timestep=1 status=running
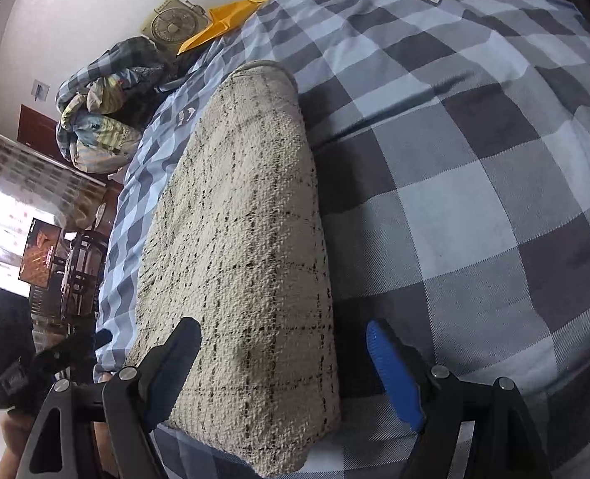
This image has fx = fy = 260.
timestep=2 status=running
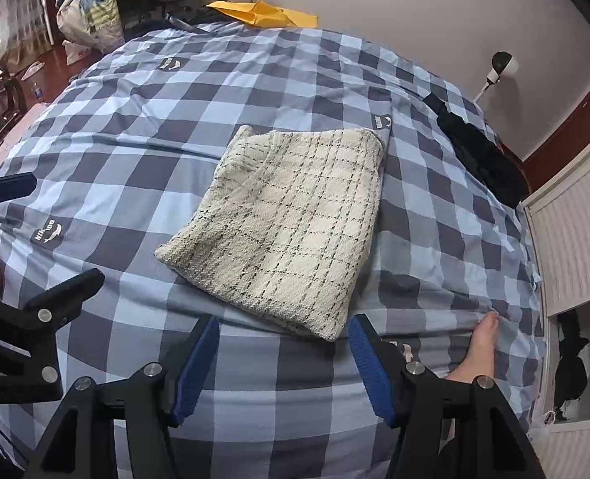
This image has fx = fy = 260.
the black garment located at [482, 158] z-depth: 23.1 inches.
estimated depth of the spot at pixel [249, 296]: 11.1 inches.
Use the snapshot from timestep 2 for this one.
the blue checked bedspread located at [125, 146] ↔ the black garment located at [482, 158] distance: 35.8 inches.
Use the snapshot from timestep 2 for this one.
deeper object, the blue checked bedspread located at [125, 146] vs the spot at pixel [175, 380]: The blue checked bedspread located at [125, 146].
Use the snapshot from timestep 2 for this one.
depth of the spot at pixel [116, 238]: 12.6 inches.
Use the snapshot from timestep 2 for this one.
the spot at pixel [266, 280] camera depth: 11.4 inches.
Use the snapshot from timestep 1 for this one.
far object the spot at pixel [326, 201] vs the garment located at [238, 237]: The spot at pixel [326, 201].
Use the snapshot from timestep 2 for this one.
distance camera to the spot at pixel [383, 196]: 18.2 inches.
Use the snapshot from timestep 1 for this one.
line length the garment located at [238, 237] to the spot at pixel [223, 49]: 27.4 inches.
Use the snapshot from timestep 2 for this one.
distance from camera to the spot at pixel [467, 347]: 14.8 inches.
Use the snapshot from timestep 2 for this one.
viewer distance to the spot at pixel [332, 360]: 12.6 inches.
